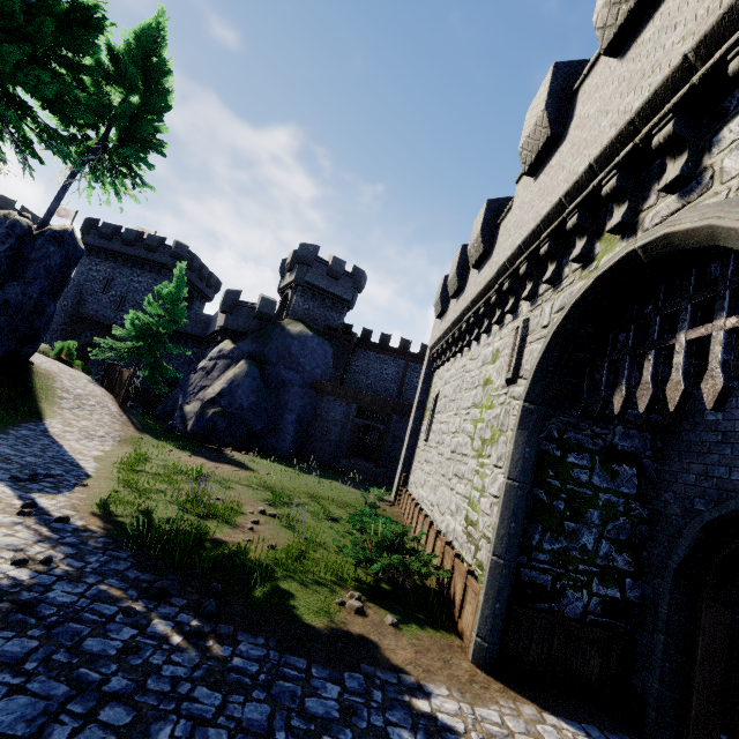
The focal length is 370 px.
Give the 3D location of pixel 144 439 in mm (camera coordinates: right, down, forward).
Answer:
(-10713, 3332, 17625)

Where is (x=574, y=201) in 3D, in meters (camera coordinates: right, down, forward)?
(3.71, -3.04, 6.68)

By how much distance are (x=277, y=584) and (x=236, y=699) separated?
3027 mm

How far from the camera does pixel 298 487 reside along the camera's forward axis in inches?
643

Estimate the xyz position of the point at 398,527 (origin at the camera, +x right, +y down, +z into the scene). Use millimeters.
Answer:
(753, 4032, 9453)

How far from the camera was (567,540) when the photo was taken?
22.0 feet

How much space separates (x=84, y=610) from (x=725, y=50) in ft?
33.2

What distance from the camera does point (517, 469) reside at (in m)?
6.70

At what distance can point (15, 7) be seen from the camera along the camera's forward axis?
1123cm

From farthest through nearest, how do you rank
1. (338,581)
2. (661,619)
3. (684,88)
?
1. (338,581)
2. (661,619)
3. (684,88)

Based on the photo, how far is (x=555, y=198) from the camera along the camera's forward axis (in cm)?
731

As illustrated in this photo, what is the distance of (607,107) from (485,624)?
8852mm

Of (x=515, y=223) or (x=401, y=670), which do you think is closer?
(x=401, y=670)

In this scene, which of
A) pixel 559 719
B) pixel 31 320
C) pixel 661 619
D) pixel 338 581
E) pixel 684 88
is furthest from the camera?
pixel 31 320

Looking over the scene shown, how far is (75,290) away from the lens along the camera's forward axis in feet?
128

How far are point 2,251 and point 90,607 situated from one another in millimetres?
16329

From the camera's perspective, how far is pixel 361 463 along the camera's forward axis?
84.6 feet

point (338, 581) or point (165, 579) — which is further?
point (338, 581)

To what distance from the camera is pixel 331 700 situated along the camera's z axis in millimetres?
4605

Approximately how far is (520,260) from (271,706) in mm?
9145

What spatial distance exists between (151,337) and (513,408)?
87.3ft

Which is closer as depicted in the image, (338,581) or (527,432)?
(527,432)

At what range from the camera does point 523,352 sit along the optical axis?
8.16m
